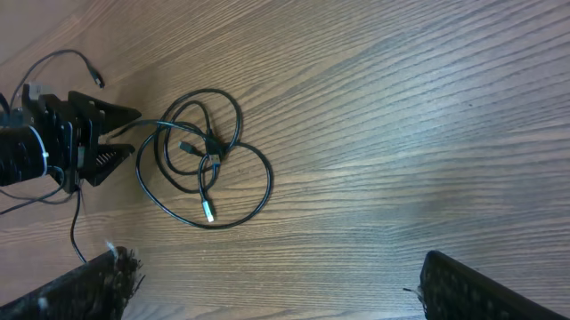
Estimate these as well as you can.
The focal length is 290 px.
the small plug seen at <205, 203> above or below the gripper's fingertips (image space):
above
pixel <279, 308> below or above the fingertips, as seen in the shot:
below
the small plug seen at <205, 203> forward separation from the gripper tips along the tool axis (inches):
10.5
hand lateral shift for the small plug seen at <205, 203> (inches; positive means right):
-4.3
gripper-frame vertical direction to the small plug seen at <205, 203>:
down
